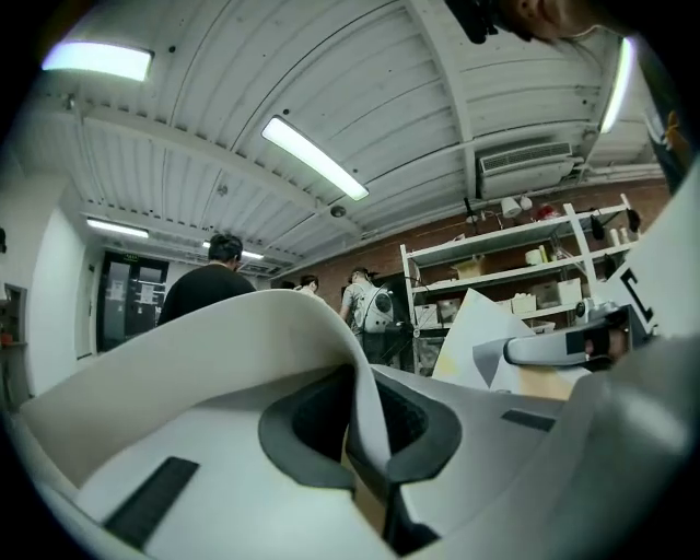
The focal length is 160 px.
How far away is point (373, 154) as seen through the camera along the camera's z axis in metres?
1.540

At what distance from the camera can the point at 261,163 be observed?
1485mm

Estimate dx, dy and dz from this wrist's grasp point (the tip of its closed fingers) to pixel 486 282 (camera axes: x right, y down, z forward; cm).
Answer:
(142.5, -4.1, 140.3)

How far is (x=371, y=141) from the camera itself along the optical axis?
4.530ft

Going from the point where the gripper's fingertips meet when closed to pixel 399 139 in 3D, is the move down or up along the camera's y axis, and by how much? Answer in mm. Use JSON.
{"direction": "up", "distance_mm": 1505}

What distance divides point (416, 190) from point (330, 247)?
2.095 metres

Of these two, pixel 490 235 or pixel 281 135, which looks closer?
pixel 281 135

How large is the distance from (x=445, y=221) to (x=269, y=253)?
12.001 feet

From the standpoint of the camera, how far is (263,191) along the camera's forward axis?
1.921m

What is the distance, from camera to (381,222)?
9.664 ft

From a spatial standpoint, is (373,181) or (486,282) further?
(373,181)

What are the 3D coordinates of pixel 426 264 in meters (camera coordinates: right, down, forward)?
(1.015, -0.246, 2.211)

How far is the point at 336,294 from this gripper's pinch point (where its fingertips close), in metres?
3.181

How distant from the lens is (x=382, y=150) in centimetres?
148.3

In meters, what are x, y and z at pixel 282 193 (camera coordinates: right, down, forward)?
(-0.871, -1.087, 1.791)

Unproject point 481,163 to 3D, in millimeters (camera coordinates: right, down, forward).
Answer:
(1401, -1298, 1306)

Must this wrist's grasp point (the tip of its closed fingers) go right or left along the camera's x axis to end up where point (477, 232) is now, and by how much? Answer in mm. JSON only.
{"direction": "right", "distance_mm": 1320}

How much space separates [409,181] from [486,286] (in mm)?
1677

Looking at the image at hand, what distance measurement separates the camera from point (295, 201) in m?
1.960

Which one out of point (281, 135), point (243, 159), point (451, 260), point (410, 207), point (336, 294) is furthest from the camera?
point (336, 294)

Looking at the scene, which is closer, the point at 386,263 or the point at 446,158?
the point at 446,158

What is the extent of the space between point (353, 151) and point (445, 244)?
4.633 feet

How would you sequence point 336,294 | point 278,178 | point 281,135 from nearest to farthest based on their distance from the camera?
point 281,135 < point 278,178 < point 336,294

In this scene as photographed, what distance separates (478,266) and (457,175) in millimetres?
1317

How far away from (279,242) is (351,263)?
1702 mm

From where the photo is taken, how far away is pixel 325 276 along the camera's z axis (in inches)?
139.91

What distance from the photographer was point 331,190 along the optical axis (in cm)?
208.7
